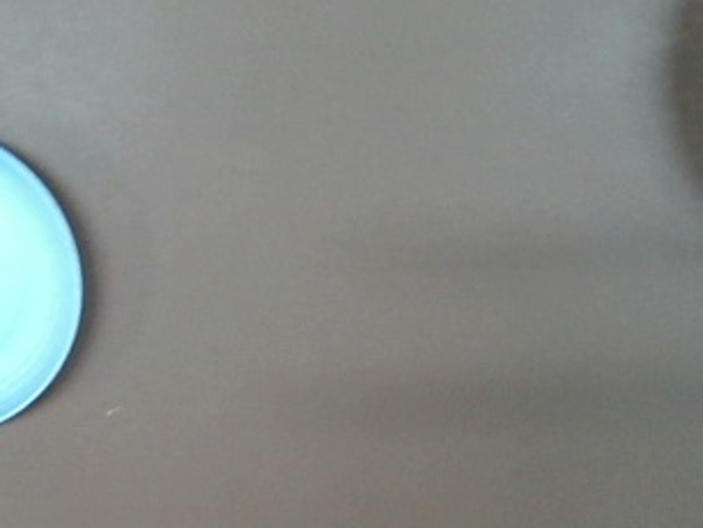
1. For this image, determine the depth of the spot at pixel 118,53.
21.8 in
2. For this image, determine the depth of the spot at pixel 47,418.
22.7 in
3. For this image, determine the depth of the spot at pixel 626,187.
23.7 in
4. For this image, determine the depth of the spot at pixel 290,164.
22.6 in
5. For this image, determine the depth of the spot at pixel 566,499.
24.6 in
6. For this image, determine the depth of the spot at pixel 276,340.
23.1 in
